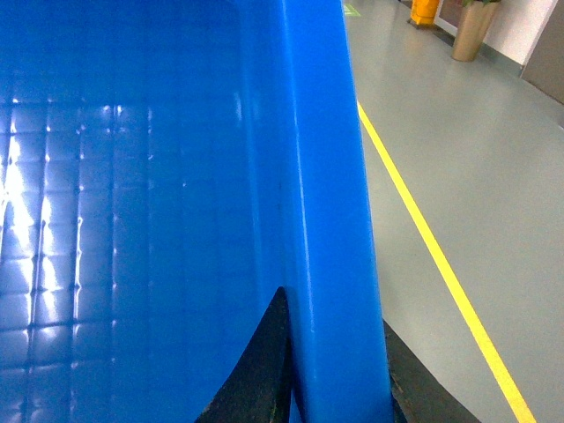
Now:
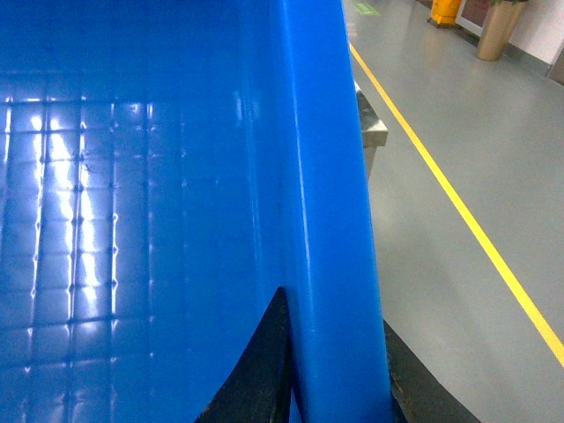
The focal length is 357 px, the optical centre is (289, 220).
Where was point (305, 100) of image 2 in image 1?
moved
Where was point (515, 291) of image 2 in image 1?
[460, 290]
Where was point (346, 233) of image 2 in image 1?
moved
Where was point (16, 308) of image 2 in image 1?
out of view
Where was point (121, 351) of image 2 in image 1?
out of view
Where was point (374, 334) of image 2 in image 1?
on the gripper
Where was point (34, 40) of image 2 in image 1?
out of view
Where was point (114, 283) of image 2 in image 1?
out of view
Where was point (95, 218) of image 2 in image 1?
out of view
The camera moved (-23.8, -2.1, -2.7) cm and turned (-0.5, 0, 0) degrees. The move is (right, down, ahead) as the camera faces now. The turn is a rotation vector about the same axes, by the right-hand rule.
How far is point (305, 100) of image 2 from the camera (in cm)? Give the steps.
Same point in image 1: it moved, so can't triangulate
Depth by eye ≈ 7.5 cm
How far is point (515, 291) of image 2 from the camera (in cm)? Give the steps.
Same point in image 1: (460, 290)
Lens distortion: small
Corrected for the turn = (460, 290) rotated by (0.5, 0, 0) degrees = (460, 287)
Parallax in x = 460 - 515 = -55 px
Pixels from centre = 460 - 289 = 171 px
Depth = (focal length × move right - pixels from centre × move ahead) / parallax = (357 × (-23.8) - 171 × (-2.7)) / (-55) = (-8496.6 - (-461.7)) / (-55) = -8034.9 / (-55) = 146.1 cm
